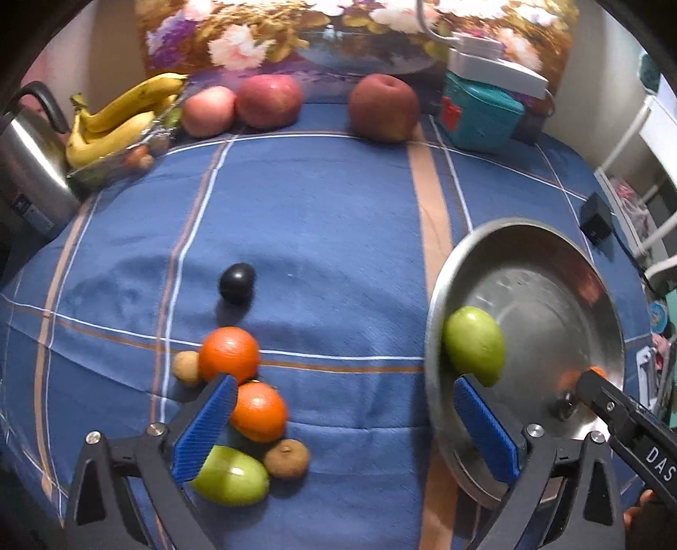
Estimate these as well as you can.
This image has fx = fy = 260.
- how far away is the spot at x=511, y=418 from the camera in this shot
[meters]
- 0.070 m.
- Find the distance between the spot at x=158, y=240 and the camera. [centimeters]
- 18.5 cm.
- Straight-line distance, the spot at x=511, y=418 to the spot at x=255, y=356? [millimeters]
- 129 mm.
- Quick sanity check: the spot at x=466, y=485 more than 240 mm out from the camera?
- No.
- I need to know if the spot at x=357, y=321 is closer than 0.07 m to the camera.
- No.
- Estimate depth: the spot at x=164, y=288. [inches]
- 6.7 in.
